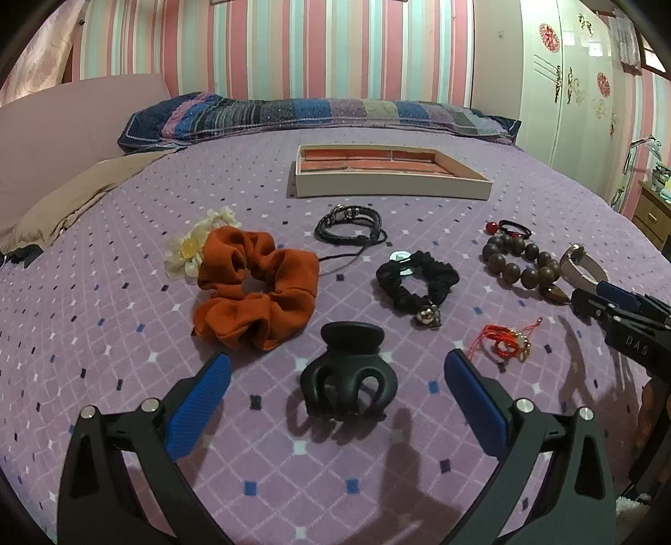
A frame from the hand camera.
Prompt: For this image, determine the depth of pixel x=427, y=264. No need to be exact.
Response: Roughly 8 inches.

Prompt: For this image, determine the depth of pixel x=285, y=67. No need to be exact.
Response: Roughly 51 inches.

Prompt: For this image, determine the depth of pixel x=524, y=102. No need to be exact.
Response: Roughly 38 inches.

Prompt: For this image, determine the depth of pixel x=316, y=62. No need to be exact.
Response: Roughly 51 inches.

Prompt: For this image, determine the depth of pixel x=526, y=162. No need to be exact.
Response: Roughly 31 inches.

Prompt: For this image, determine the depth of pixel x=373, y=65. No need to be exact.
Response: Roughly 52 inches.

